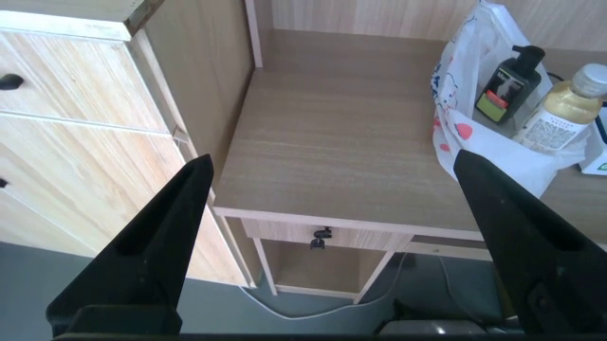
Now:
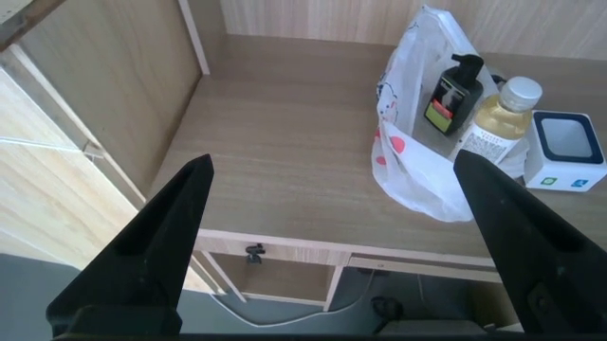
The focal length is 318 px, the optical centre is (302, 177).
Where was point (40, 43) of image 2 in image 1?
[156, 29]
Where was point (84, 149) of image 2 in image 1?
[174, 133]
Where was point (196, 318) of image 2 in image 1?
[225, 312]
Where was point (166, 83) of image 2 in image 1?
[230, 74]
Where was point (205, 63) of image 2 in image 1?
[259, 57]
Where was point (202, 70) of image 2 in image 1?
[255, 63]
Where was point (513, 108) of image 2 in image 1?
[587, 93]
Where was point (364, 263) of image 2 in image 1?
[419, 248]
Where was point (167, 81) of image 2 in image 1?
[231, 73]
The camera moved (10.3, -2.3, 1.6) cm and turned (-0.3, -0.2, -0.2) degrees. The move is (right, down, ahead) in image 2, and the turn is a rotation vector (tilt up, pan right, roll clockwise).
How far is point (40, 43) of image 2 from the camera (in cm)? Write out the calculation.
In image 1: (156, 29)
Lens distortion: small
Corrected for the turn = (156, 29) rotated by (0.3, 0.2, 0.2) degrees = (158, 27)
Parallax in x = 158 - 40 = 118 px
Pixels from centre = 158 - 302 = -144 px
Depth = (focal length · move right - pixels from centre · move ahead) / parallax = (318 · 10.3 - (-144) · 1.6) / 118 = (3275.4 - (-230.4)) / 118 = 3505.8 / 118 = 29.7 cm
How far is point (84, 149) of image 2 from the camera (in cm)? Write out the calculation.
In image 1: (174, 133)
Lens distortion: small
Corrected for the turn = (174, 133) rotated by (0.3, 0.2, 0.2) degrees = (175, 131)
Parallax in x = 175 - 84 = 91 px
Pixels from centre = 175 - 302 = -127 px
Depth = (focal length · move right - pixels from centre · move ahead) / parallax = (318 · 10.3 - (-127) · 1.6) / 91 = (3275.4 - (-203.2)) / 91 = 3478.6 / 91 = 38.2 cm
